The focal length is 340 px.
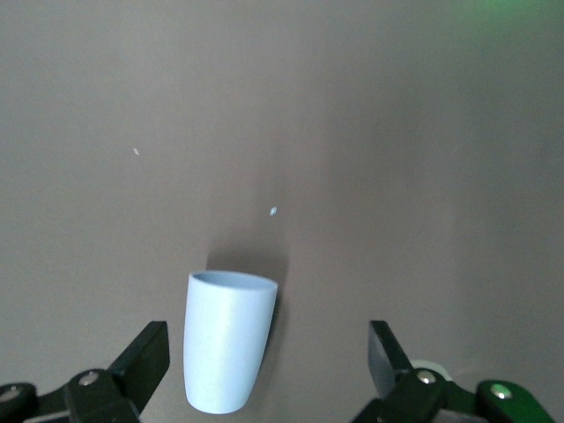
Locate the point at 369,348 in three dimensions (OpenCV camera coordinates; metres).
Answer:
(0.037, 0.059, 0.147)

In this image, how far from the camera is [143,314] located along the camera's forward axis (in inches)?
12.88

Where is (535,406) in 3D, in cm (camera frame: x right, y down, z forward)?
(6.7, 5.2, 9.1)

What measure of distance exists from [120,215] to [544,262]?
47.2cm

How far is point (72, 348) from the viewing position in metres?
0.315

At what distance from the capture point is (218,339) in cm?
26.2

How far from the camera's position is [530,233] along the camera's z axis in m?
0.396

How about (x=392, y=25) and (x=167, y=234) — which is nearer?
(x=167, y=234)

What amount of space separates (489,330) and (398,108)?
268 mm

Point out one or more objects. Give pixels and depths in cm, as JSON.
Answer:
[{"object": "cup", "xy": [228, 344], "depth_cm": 26.3}]

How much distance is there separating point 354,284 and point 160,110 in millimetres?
272

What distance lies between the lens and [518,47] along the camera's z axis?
426 mm

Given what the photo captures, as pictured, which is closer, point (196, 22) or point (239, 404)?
point (239, 404)

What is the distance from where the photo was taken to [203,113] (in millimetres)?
359

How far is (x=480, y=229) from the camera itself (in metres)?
0.387

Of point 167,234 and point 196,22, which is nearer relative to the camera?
point 167,234

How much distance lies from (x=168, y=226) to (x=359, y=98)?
251 mm

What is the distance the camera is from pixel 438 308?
0.369 m
